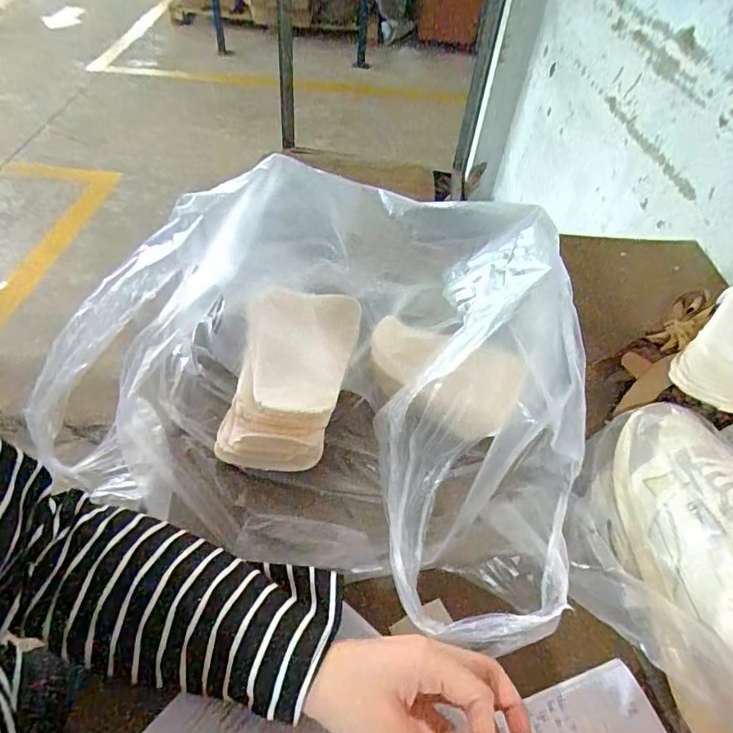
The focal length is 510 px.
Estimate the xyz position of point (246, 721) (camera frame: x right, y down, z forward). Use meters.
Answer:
(-0.081, 0.241, 0.344)

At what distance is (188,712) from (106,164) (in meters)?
2.409

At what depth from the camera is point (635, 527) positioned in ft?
1.340

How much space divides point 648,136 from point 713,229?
24.4 centimetres

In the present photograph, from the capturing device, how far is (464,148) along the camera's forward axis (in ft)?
5.919

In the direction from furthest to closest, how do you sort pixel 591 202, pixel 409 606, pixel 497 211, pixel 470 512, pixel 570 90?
1. pixel 570 90
2. pixel 591 202
3. pixel 497 211
4. pixel 470 512
5. pixel 409 606

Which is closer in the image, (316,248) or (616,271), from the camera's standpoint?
(316,248)

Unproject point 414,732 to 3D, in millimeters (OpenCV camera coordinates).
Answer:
(28, 213, 295)

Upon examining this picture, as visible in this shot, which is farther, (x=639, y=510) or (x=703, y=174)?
(x=703, y=174)

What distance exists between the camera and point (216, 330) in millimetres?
564

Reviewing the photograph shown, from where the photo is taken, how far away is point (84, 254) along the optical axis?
5.476ft

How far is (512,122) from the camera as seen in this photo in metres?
1.561

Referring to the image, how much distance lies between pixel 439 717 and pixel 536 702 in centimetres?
8.1

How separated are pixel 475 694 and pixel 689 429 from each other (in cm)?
29.8

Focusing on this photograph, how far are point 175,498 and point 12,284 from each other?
1532 millimetres

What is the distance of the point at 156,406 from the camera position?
0.494 metres

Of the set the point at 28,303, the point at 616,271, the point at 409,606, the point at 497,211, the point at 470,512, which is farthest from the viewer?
the point at 28,303

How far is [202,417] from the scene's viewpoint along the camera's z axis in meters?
0.501

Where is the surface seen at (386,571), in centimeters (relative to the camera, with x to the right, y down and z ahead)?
(1.6, 16.2, 39.9)

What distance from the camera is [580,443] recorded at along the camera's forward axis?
1.252 ft

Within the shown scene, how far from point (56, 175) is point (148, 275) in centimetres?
163.4

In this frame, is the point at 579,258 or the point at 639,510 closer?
the point at 639,510

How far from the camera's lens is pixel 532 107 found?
1.400m
